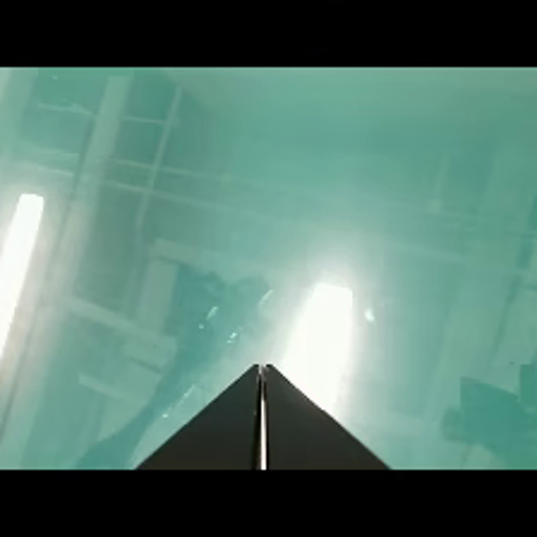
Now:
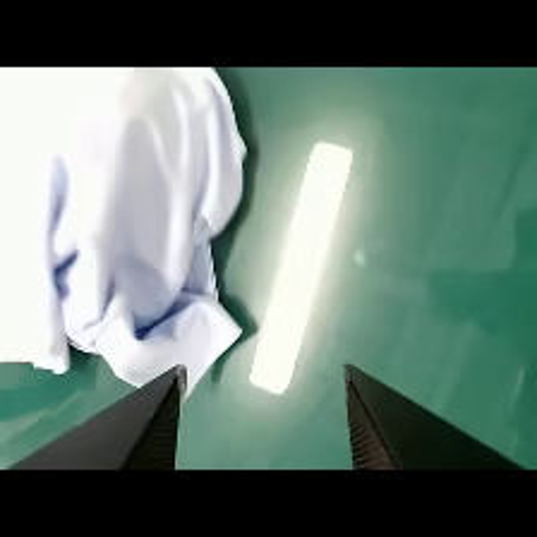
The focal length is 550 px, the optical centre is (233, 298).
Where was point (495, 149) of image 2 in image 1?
[471, 224]
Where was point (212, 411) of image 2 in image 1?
hidden
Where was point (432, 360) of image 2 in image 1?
[436, 396]
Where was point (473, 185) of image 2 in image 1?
[457, 251]
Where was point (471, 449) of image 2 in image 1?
on the gripper
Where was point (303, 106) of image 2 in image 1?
[320, 197]
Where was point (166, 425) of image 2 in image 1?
on the gripper
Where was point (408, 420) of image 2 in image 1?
on the gripper
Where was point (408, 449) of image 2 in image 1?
on the gripper
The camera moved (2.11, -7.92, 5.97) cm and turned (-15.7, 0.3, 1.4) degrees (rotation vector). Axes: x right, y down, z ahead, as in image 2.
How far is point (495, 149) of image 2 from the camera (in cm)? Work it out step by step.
Same point in image 1: (471, 224)
Lens distortion: small
Corrected for the turn = (471, 224) rotated by (15.7, -0.3, -1.4) degrees = (483, 54)
Disparity in y = 54 - 149 = -95 px
Pixels from centre = 54 - 298 = -244 px
Depth = (focal length * move down - pixels from centre * move ahead) / disparity = (550 * (-7.92) - (-244) * 5.97) / (-95) = (-4356 - (-1456.68)) / (-95) = -2899.32 / (-95) = 30.5 cm
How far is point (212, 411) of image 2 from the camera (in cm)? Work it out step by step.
Same point in image 1: hidden, so can't triangulate
Estimated depth: about 40.1 cm
